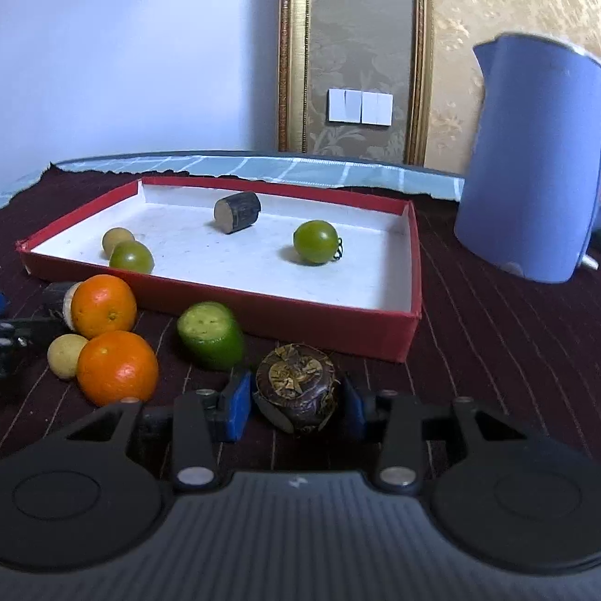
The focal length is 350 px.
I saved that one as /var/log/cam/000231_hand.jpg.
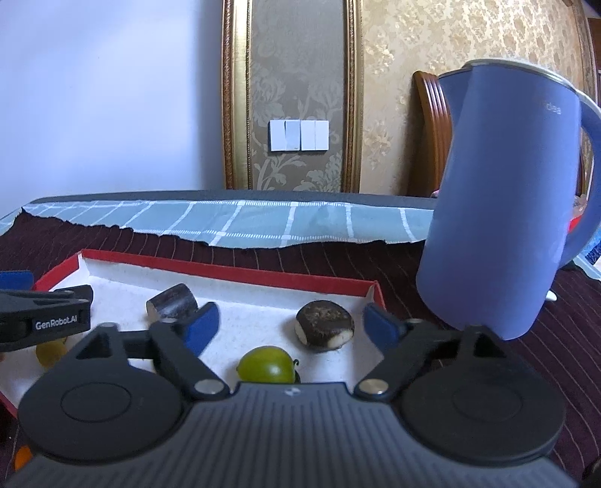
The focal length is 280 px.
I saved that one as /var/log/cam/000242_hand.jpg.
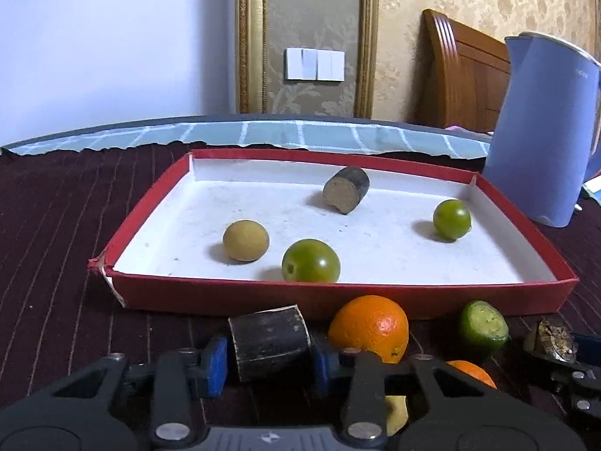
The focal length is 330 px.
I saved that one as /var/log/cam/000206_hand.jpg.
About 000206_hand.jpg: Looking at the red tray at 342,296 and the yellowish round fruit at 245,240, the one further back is the yellowish round fruit.
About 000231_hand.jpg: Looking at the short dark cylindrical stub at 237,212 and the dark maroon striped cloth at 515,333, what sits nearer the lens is the dark maroon striped cloth.
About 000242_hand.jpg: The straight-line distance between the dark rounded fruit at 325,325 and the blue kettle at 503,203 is 16 cm.
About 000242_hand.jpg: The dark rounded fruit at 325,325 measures 4 cm across.
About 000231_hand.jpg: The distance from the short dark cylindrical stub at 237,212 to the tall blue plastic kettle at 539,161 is 27 cm.
